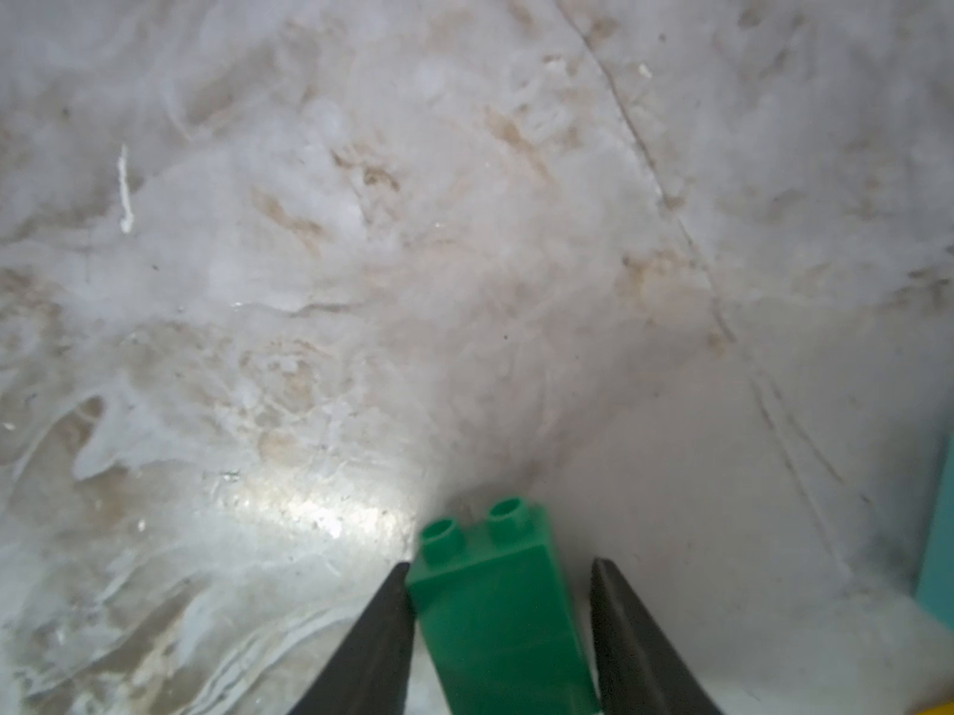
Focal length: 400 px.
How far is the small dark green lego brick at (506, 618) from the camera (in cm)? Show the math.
Physical size: about 3.2 cm
Edge pixels: (424, 642), (570, 600)
Size in pixels = sqrt((570 - 424)^2 + (642 - 600)^2) = 152 px
Distance from the camera = focal length * physical size / size in pixels = 400 * 3.2 / 152 = 8.4 cm
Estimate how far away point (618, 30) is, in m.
0.084
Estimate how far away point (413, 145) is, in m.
0.089
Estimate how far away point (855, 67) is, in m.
0.083
